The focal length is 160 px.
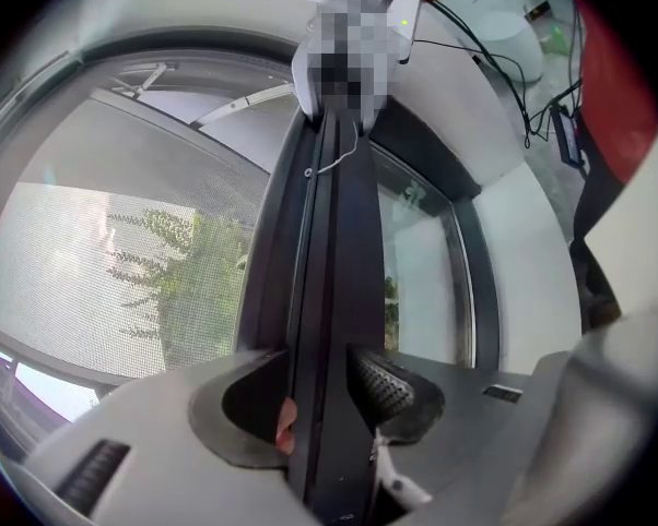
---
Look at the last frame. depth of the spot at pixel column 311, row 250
11.0 centimetres
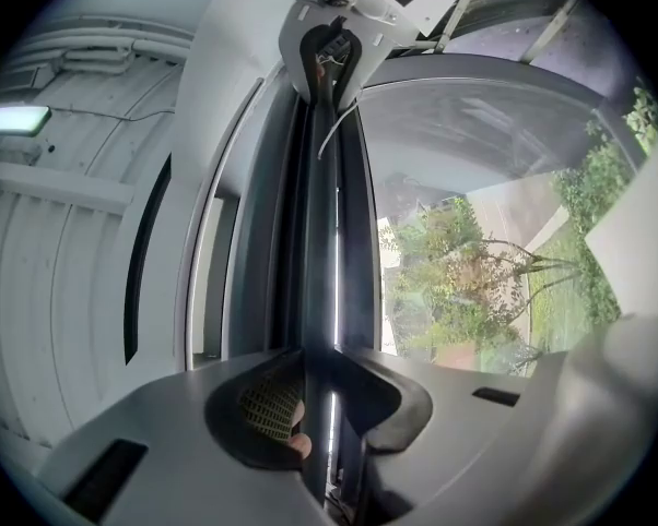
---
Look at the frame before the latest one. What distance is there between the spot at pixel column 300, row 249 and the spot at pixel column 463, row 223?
75.6 centimetres
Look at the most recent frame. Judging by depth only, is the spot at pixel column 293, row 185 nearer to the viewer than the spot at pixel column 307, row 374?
no
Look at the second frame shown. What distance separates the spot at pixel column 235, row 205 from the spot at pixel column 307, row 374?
86.5 centimetres
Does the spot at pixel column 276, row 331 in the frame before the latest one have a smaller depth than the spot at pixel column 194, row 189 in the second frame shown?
yes
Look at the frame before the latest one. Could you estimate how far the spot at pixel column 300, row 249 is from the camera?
10.9 centimetres
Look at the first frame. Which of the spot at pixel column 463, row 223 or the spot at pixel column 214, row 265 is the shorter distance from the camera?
the spot at pixel column 214, row 265
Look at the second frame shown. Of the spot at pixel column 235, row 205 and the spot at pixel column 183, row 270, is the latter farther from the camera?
no
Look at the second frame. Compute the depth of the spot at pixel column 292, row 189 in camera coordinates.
12.6 centimetres
